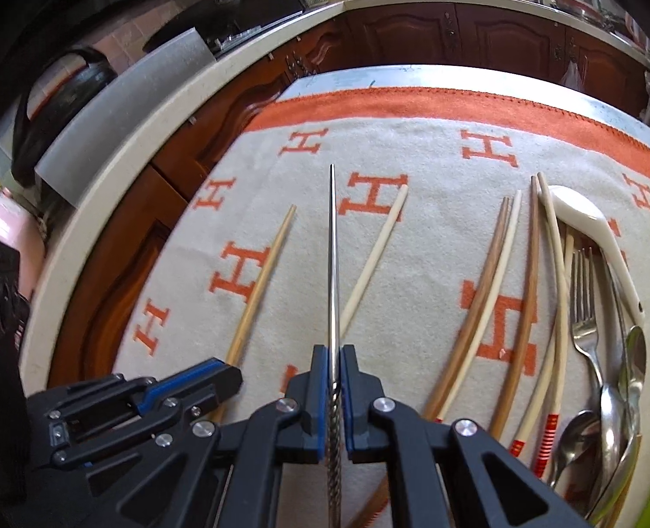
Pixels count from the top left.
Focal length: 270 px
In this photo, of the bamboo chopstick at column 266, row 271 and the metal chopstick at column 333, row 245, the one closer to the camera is the metal chopstick.
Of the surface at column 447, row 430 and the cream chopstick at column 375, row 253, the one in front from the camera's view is the surface at column 447, row 430.
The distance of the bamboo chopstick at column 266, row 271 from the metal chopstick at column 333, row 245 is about 0.05 meters.
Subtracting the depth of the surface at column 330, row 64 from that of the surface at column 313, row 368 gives -0.51 meters.
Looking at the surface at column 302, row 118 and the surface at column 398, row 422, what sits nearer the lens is the surface at column 398, row 422.
